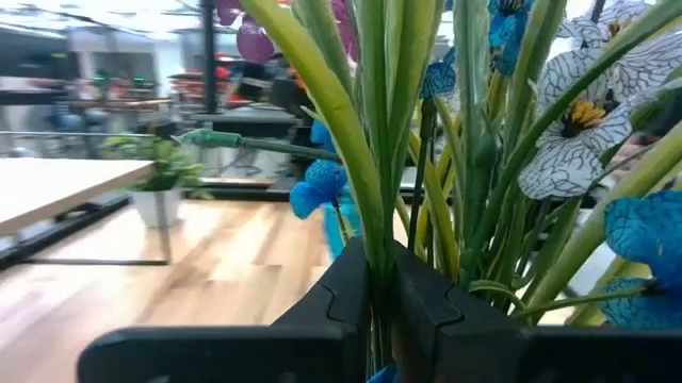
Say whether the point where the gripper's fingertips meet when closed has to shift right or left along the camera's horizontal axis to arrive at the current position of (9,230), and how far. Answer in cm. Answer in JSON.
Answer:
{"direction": "left", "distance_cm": 25.5}

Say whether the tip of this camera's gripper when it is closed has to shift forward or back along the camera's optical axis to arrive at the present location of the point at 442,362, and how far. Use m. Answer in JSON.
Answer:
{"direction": "back", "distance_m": 0.055}

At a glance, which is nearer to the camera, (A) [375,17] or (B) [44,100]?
(A) [375,17]

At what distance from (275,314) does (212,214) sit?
402 millimetres

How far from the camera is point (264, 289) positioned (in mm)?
463

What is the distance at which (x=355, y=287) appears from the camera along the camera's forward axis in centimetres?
7.2

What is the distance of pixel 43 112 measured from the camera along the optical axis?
9.810 ft

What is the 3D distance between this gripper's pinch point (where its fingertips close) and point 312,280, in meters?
0.407

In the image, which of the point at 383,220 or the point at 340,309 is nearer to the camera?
the point at 340,309

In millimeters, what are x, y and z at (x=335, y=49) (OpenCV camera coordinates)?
(-2, -36, 84)

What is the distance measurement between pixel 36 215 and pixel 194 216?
17.62 inches

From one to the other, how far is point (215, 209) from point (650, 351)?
0.809 meters

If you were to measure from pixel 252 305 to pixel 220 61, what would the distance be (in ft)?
2.677

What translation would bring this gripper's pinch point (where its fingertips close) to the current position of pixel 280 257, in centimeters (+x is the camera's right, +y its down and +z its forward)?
(-11.3, 8.3, 45.3)

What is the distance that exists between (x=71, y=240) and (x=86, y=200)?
303 millimetres

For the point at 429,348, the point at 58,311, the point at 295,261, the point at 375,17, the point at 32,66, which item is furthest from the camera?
the point at 32,66

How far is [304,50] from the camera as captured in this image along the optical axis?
0.241 feet

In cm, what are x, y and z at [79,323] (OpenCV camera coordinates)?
(-28.4, 13.8, 36.6)

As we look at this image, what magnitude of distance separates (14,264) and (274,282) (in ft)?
1.187

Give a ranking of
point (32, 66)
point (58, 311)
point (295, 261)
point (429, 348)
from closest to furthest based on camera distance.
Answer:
point (429, 348)
point (58, 311)
point (295, 261)
point (32, 66)

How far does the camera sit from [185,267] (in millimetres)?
510

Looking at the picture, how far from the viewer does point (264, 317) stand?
1.319ft

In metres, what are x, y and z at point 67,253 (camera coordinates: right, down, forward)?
(-0.418, 0.089, 0.517)

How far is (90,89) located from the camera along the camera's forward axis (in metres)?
3.056

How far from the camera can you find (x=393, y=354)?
0.084 metres

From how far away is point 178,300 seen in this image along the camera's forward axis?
0.425m
